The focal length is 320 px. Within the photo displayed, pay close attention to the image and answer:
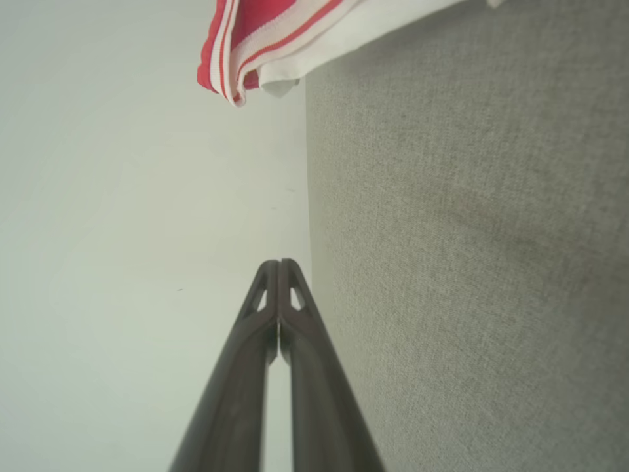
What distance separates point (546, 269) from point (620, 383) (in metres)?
0.040

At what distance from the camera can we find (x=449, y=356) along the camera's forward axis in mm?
181

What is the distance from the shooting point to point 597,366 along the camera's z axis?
0.358 ft

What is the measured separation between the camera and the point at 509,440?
150 mm

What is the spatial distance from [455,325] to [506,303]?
0.123 ft

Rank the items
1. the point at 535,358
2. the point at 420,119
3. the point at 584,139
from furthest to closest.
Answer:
the point at 420,119 > the point at 535,358 > the point at 584,139

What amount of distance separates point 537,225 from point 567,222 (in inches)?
0.41

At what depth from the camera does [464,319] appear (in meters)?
0.166

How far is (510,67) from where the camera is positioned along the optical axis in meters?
0.121

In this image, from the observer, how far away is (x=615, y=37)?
0.090m

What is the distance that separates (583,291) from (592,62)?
71mm

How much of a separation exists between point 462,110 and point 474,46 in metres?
0.025

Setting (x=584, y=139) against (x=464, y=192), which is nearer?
(x=584, y=139)

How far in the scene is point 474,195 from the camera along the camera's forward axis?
14.8 centimetres

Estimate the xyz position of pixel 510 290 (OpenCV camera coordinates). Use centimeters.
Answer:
(8.0, 2.2, 13.8)

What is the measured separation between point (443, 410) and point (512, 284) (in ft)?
0.331

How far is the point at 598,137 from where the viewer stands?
99 mm

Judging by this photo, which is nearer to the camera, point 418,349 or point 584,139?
point 584,139

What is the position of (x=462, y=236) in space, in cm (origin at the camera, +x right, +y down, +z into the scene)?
(7.0, 0.0, 15.9)

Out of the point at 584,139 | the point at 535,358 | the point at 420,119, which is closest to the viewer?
the point at 584,139

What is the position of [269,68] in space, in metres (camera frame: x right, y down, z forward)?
(-0.020, -0.077, 0.145)

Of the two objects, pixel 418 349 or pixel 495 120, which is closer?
pixel 495 120

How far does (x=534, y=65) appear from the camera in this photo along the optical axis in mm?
113
